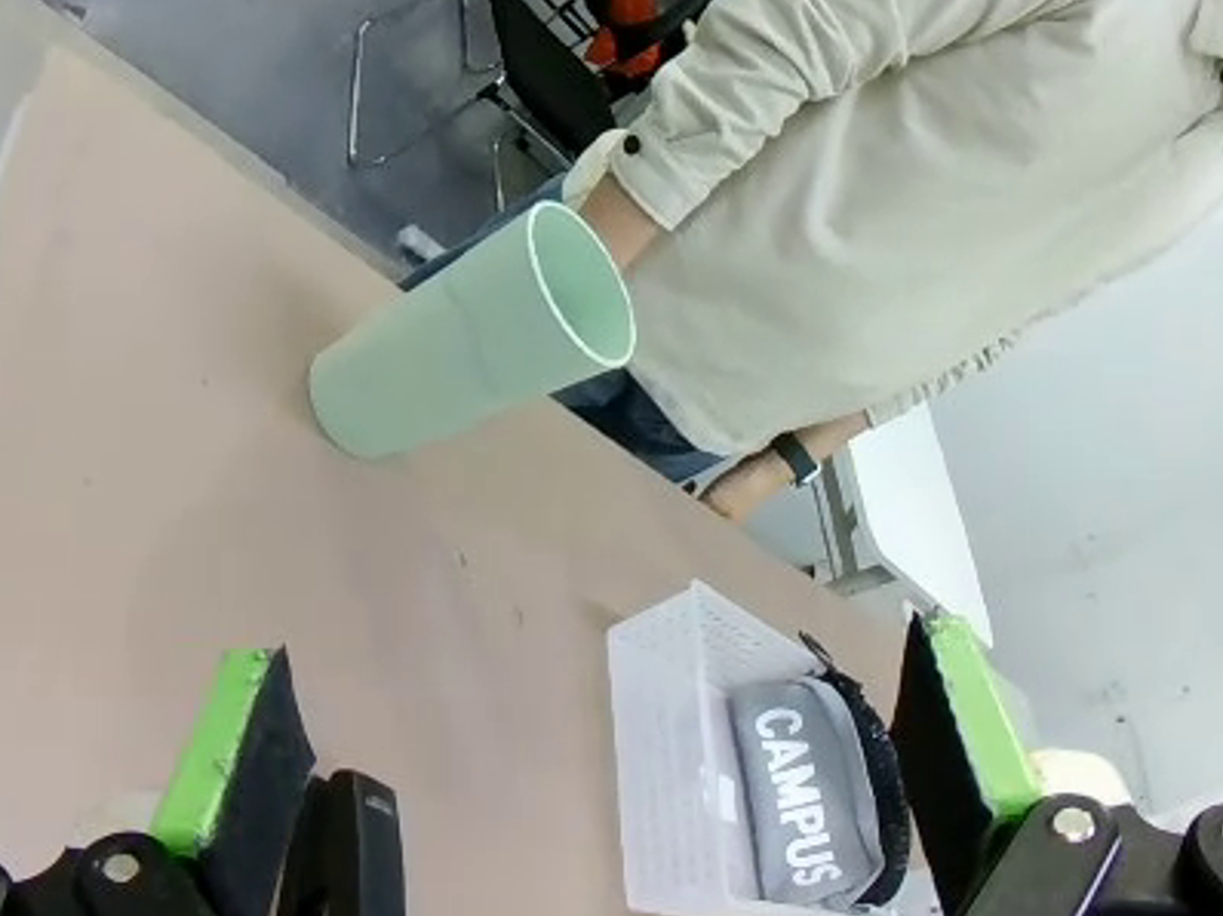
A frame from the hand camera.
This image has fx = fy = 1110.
(1) Quick question, how long is the cup? (Unit: mm)
Solution: 172mm
(2) In terms of distance to the camera, which is greater: the pouch or the basket?
Solution: The pouch
(3) Would the cup go between two walls 140mm apart?
Solution: Yes
